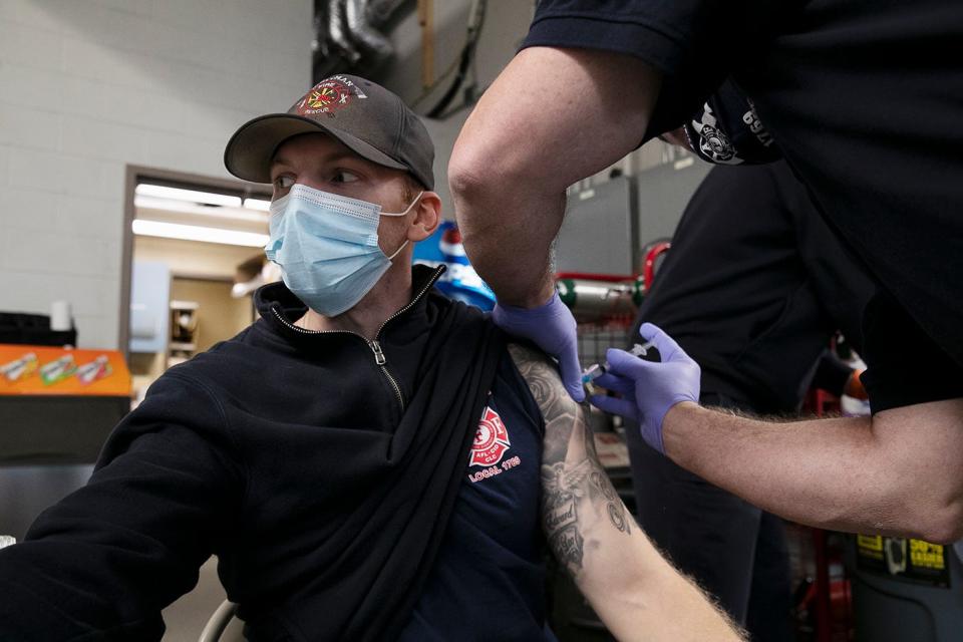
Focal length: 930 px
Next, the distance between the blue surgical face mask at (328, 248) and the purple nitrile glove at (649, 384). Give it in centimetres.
39.2 centimetres

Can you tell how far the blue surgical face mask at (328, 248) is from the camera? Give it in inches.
Looks like 41.5 inches.

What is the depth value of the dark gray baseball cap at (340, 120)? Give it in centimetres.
It's 104.0 centimetres away.

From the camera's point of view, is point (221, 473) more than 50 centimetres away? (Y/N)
Y

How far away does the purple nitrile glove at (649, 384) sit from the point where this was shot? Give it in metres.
I'd say 1.032 metres.

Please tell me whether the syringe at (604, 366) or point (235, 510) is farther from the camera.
The syringe at (604, 366) is farther.

